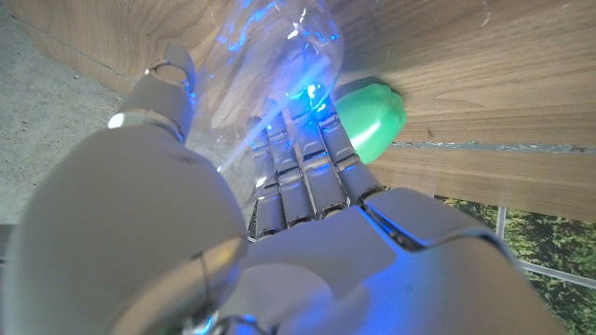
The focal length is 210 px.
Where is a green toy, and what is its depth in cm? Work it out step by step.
Position in the image: (371, 111)
Edge pixels: (360, 89), (389, 145)
Size in the image = sqrt((389 - 360)^2 + (145 - 89)^2) = 63 px
Actual size: about 5.7 cm
Depth = focal length * actual size / size in the image = 210 * 5.7 / 63 = 19.0 cm
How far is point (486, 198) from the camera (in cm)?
38.8
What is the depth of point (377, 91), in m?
0.19
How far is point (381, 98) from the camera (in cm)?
18.4
